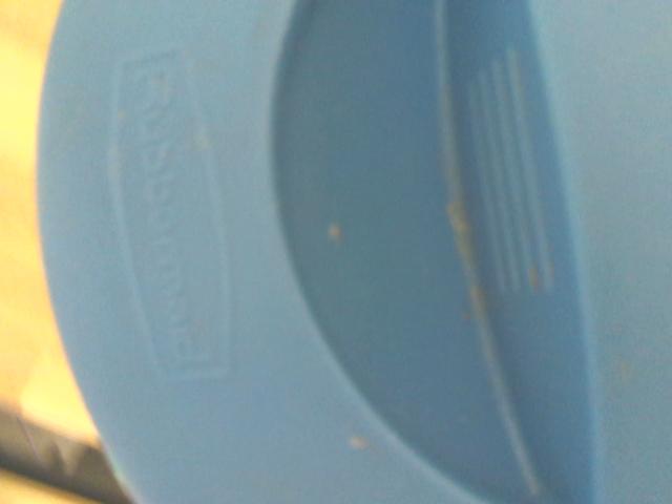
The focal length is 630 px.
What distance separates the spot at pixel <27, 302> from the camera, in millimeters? That's 399 millimeters.
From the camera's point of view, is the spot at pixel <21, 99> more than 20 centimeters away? yep
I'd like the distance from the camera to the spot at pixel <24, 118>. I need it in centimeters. 38 centimeters from the camera.
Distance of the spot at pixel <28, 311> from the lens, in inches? 16 inches from the camera.
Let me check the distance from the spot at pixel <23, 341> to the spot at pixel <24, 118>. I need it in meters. ~0.14 meters
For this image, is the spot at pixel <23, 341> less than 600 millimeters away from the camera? yep
